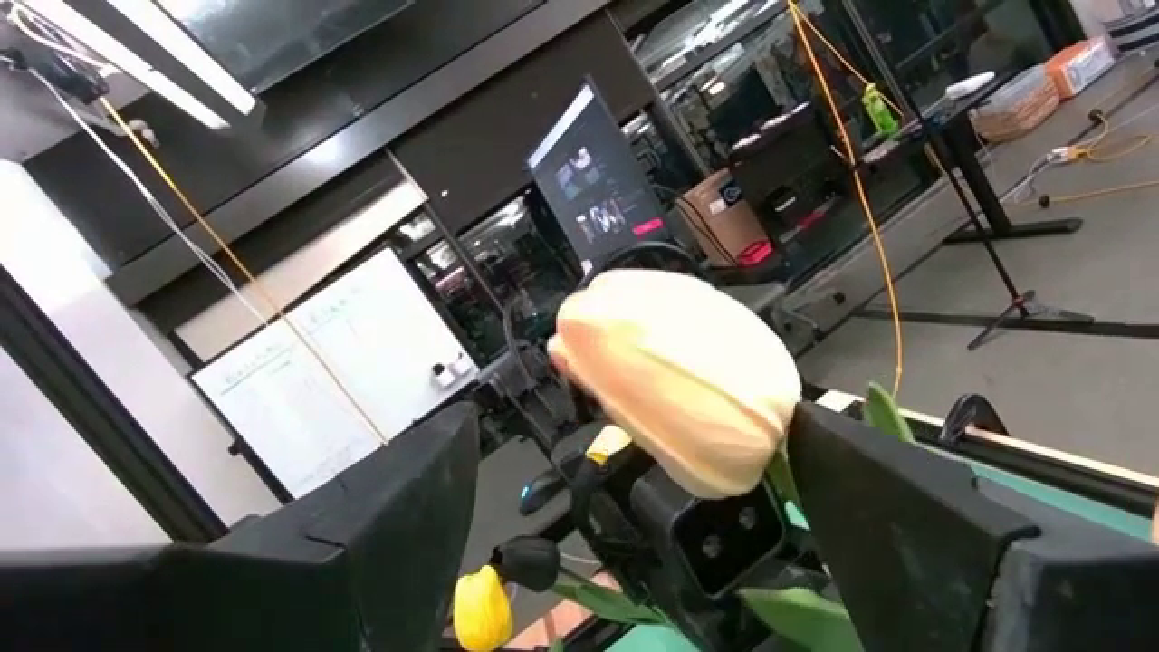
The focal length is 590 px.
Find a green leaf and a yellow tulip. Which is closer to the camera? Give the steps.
Green leaf: at (799, 614), depth ≈ 20.1 cm
Yellow tulip: at (678, 359), depth ≈ 10.3 cm
Compare the depths: 10.3 < 20.1
Closer to the camera: yellow tulip
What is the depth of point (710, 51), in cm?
363.7
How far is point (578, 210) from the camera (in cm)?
139.5
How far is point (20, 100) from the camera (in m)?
2.746
